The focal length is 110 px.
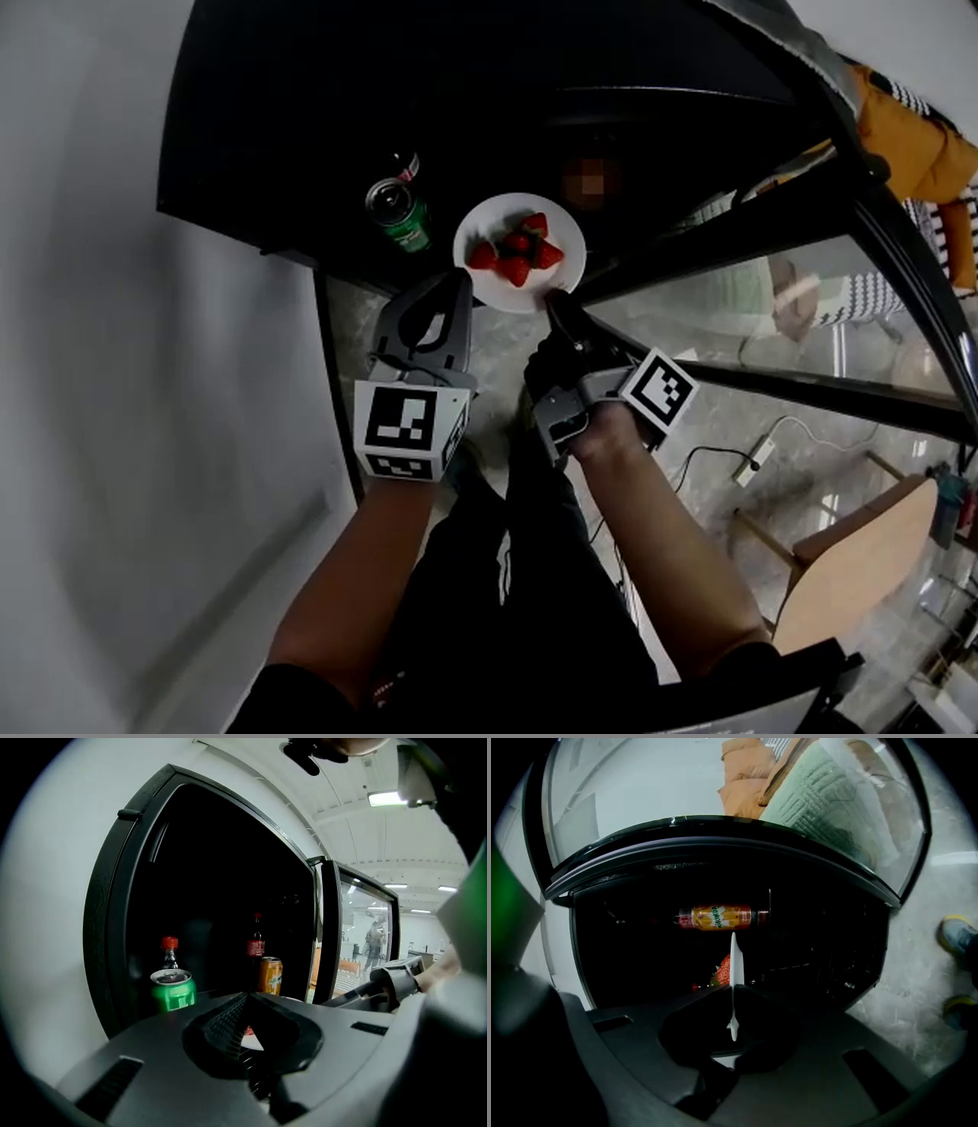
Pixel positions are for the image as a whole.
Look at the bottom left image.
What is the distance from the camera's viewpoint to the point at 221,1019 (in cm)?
6.8

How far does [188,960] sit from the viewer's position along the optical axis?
12.21 inches

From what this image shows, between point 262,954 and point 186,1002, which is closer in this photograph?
point 186,1002

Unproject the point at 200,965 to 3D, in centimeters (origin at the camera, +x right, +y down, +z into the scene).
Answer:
(-13.7, 9.9, 33.1)

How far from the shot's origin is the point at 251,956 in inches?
12.37

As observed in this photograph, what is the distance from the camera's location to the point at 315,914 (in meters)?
0.261

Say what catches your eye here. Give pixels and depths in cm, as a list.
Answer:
- orange can (270,975): 26.1 cm
- red-capped bottle (169,954): 17.2 cm
- green can (172,988): 10.9 cm
- dark bottle (257,939): 32.2 cm

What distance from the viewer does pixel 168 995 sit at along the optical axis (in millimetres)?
104

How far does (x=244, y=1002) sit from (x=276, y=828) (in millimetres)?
251

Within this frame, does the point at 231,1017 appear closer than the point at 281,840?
Yes

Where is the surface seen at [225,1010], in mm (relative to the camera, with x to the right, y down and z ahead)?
(-14, 57, 74)

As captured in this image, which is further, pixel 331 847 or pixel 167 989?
pixel 331 847

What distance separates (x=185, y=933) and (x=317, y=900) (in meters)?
0.367

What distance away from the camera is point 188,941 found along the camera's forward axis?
30.8cm

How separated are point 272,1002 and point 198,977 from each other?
0.305 m

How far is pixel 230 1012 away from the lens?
7.8 centimetres

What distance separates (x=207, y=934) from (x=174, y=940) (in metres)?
0.162

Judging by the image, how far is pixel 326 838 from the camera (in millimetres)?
1610
